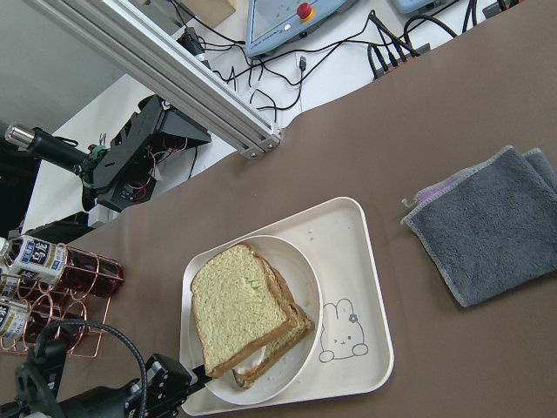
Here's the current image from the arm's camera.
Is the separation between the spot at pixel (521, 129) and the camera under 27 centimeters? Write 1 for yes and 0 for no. 0
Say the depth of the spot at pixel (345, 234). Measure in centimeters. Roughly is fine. About 48 centimeters from the camera.
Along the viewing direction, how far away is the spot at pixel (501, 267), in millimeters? About 361 millimeters from the camera.
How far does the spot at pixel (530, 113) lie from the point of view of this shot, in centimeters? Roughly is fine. It's about 41 centimeters away.
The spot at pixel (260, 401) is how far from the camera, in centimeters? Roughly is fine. It's roughly 46 centimeters from the lens.
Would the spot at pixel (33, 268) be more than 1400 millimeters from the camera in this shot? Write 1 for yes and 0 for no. 0
